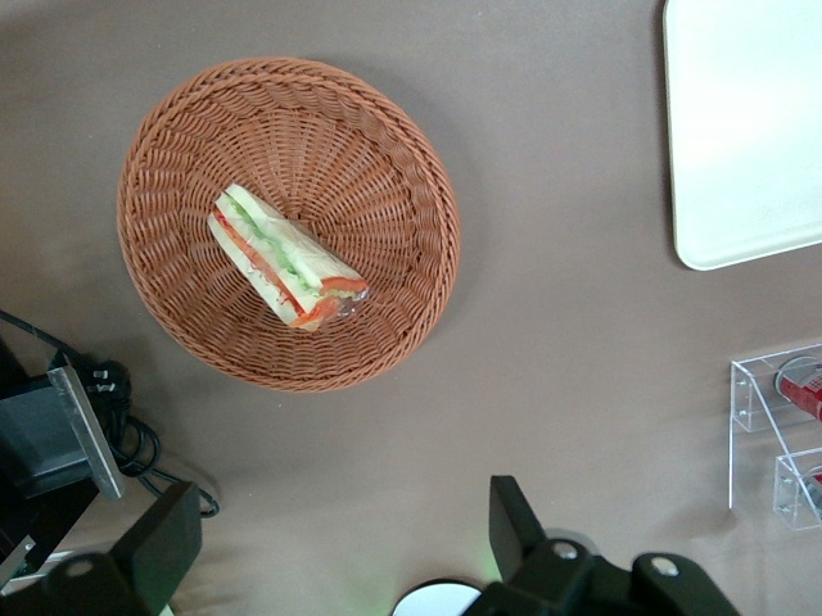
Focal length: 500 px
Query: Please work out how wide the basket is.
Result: About 29.4 cm
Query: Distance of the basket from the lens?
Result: About 44.9 cm
